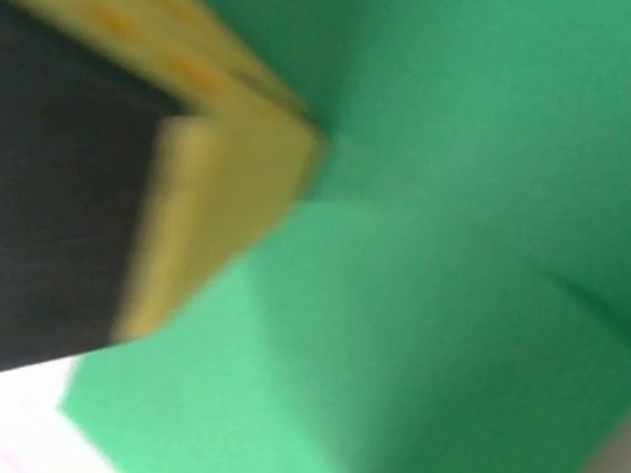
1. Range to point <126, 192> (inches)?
Looks like 2.8 inches.
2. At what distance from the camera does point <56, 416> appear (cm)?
I'd say 17.1 centimeters.
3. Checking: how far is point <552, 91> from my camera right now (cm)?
About 8.6 centimeters.
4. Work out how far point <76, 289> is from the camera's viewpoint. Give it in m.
Somewhere near 0.078 meters.
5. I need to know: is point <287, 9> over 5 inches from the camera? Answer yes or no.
no
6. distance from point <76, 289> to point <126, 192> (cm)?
approx 1.5 centimeters
